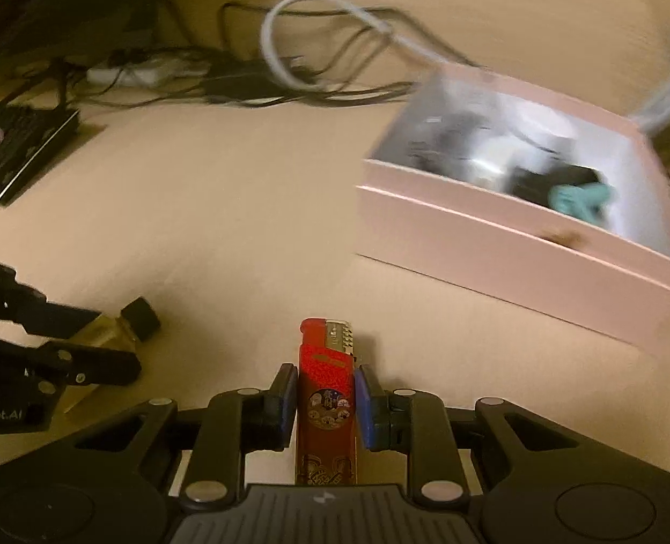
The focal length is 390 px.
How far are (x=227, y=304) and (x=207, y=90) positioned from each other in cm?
29.7

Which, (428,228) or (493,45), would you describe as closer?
(428,228)

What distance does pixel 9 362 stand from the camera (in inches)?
4.28

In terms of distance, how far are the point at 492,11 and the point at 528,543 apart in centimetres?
41.5

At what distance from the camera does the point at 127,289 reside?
0.23 meters

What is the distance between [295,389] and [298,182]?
0.678 feet

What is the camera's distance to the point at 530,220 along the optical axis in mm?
180

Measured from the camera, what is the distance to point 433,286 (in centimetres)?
23.0

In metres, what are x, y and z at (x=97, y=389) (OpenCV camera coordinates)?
(-0.127, 0.063, 0.181)

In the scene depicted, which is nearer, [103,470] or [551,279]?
[103,470]

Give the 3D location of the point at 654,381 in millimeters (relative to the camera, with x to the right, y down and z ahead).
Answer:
(194, 65, 179)

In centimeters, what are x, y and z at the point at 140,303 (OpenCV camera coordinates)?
(-10.3, 1.6, 19.4)

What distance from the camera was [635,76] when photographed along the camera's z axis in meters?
0.28

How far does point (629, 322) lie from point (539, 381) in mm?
68

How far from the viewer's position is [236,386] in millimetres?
187

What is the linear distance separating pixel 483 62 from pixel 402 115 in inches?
7.50

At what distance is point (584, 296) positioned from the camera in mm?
189

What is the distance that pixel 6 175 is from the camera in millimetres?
301

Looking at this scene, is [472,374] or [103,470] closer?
[103,470]

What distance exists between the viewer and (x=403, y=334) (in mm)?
209

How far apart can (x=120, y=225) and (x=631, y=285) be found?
336mm

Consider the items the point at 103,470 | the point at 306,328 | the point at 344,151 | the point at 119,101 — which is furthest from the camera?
the point at 119,101

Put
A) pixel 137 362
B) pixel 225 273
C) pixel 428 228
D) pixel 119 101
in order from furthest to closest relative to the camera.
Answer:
pixel 119 101
pixel 225 273
pixel 428 228
pixel 137 362
